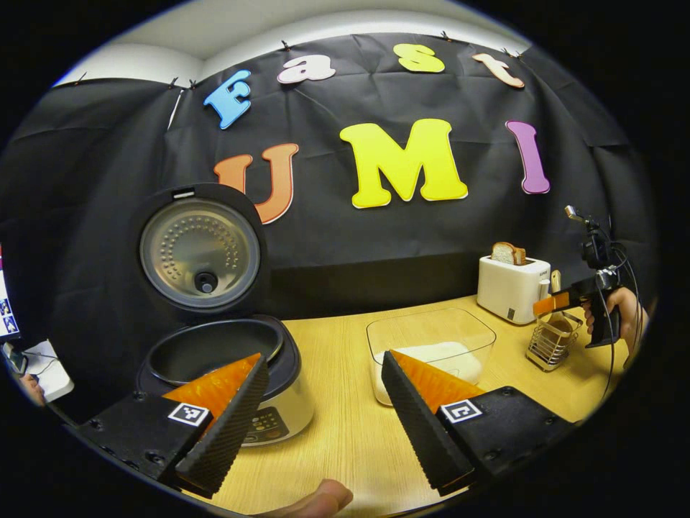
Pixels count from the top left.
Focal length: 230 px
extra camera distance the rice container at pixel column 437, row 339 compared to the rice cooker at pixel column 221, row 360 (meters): 0.156
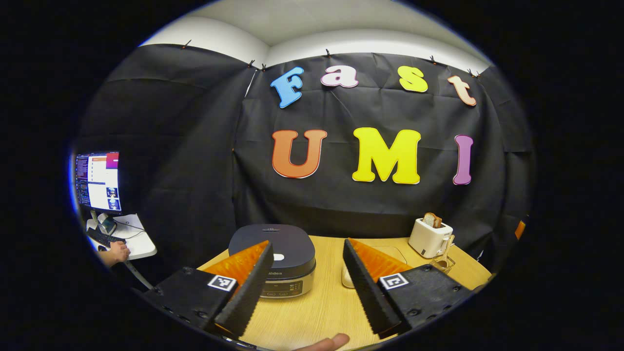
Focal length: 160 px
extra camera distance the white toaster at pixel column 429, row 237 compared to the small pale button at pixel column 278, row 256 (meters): 0.146
